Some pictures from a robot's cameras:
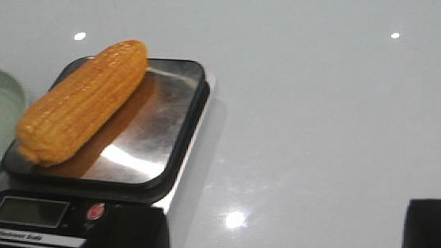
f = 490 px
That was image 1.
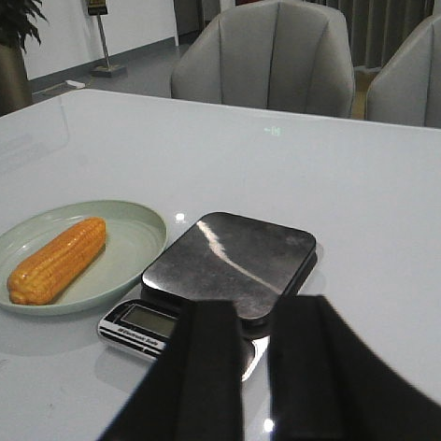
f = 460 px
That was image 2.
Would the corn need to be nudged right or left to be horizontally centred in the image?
right
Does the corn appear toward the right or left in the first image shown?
left
